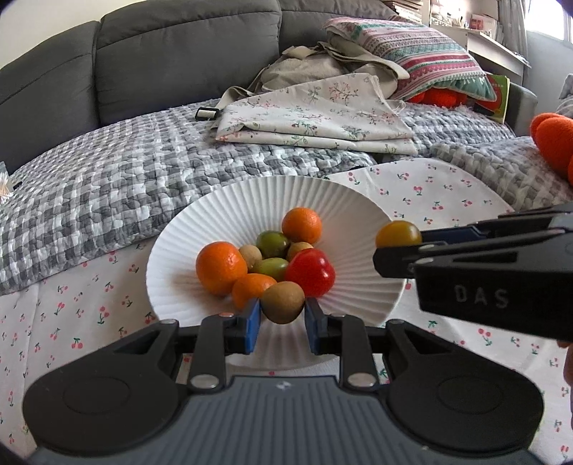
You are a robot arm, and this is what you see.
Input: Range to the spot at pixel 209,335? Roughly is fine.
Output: ~9 centimeters
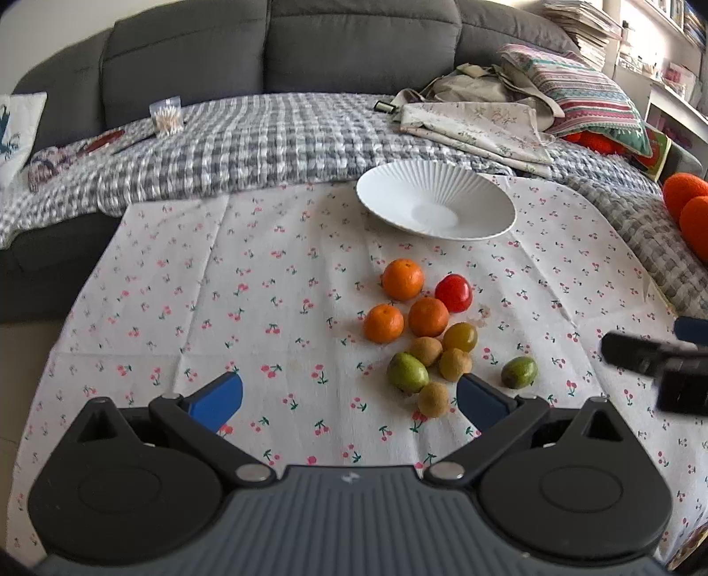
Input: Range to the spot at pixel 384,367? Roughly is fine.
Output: ~28 centimeters
